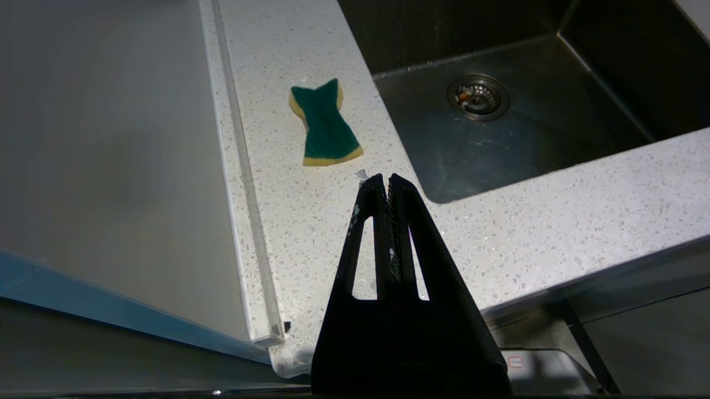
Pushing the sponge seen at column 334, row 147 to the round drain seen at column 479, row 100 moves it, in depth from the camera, farther
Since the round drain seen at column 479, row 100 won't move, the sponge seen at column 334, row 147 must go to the right in the image to meet it.
